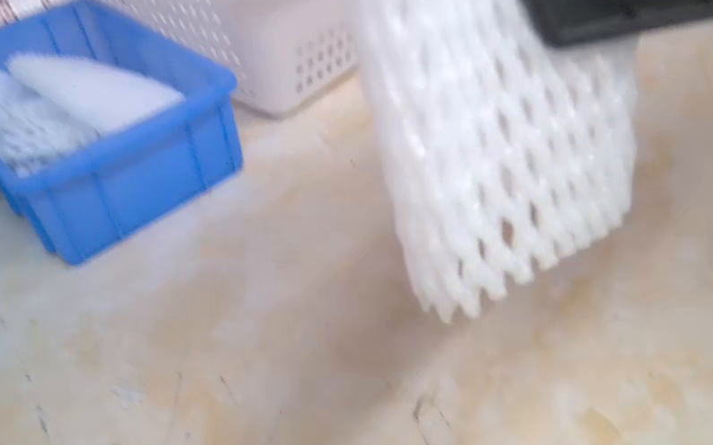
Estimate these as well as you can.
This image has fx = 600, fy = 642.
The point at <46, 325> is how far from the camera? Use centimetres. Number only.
31.7
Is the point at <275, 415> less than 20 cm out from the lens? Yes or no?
No
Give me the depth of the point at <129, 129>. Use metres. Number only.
0.335
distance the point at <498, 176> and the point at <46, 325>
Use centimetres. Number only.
27.8
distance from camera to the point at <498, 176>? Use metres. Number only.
0.118
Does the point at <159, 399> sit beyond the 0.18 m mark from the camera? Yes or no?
Yes
